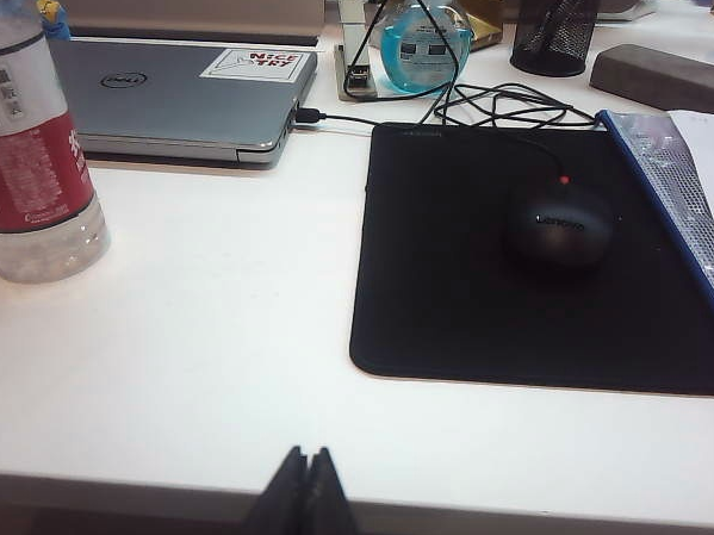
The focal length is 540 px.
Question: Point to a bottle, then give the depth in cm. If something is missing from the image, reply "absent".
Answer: 28,154, 26.6 cm

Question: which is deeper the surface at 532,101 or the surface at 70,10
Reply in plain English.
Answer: Given the surface at 532,101 and the surface at 70,10, the farther one from the lens is the surface at 70,10.

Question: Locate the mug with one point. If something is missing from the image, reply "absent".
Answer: absent

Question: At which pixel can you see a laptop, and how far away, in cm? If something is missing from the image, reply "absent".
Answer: 171,94, 47.2 cm

